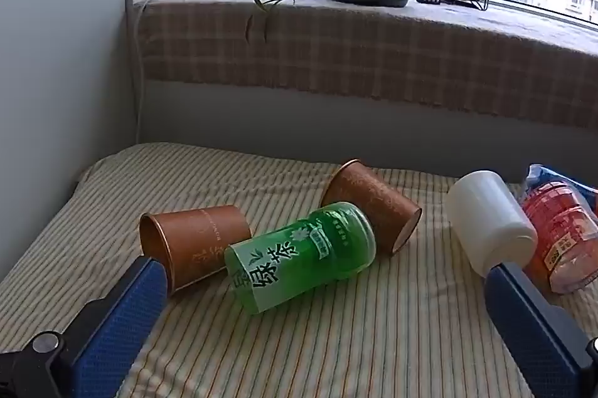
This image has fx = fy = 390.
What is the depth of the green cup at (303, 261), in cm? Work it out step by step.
Physical size ≈ 5.3 cm
Endpoints: (289, 225), (314, 287)
Size in the image = √((314 - 289)² + (287 - 225)²) = 67 px
Depth = focal length · physical size / size in the image = 390 · 5.3 / 67 = 30.9 cm
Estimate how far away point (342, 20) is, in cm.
53.3
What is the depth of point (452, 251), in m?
0.376
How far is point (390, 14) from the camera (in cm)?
52.6
